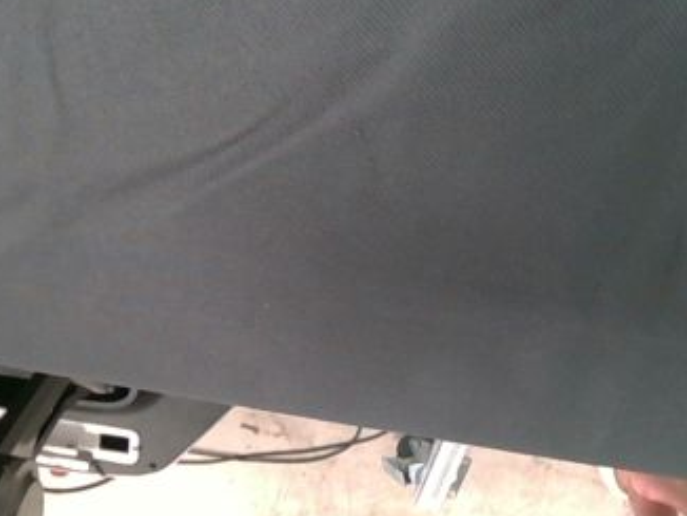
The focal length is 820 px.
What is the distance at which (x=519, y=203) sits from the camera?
21.5cm

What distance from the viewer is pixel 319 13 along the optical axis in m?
0.19

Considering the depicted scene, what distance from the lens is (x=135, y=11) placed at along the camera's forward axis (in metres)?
0.19

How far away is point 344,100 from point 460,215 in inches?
1.74

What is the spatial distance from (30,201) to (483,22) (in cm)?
12.3

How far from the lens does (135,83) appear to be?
19.6 centimetres

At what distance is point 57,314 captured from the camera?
22.9cm

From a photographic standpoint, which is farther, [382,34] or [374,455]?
[374,455]

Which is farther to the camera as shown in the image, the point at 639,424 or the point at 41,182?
the point at 639,424

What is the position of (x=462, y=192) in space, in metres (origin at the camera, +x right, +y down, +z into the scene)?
(0.030, -0.016, 0.214)

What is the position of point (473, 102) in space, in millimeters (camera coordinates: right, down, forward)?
(31, -37, 201)

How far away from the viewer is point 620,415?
251 mm

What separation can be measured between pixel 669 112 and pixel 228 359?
13.4cm

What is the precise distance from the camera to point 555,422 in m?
0.25

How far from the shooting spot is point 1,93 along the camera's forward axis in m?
0.20

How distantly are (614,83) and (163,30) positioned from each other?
107mm

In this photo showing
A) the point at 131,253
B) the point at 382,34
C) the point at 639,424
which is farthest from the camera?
the point at 639,424

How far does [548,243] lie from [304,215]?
65 millimetres

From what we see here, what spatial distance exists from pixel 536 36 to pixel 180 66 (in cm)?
8.3

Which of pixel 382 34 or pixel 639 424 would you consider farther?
pixel 639 424

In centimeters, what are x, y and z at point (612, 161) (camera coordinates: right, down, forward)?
(6.6, -2.4, 21.0)

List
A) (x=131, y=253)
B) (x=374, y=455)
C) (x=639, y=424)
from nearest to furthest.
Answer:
(x=131, y=253) → (x=639, y=424) → (x=374, y=455)

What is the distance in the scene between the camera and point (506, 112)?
0.20 metres
